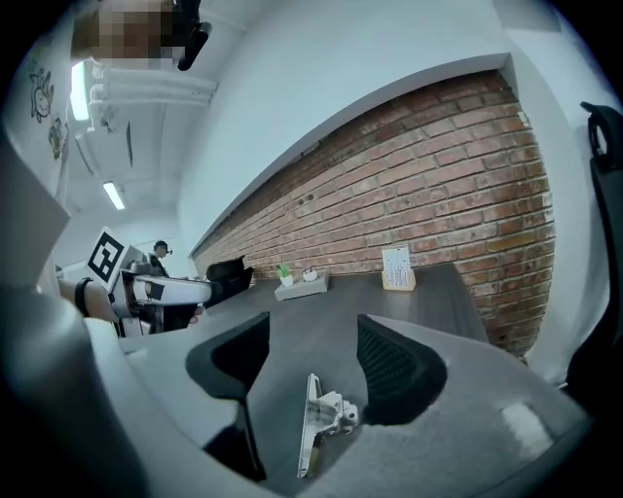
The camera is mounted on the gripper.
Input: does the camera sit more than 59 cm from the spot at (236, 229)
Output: yes
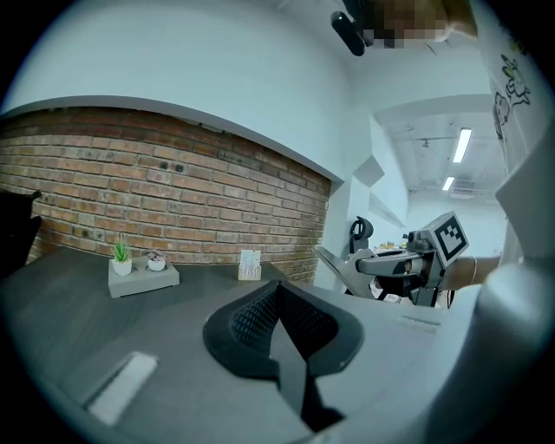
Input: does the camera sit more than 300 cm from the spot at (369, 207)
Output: no
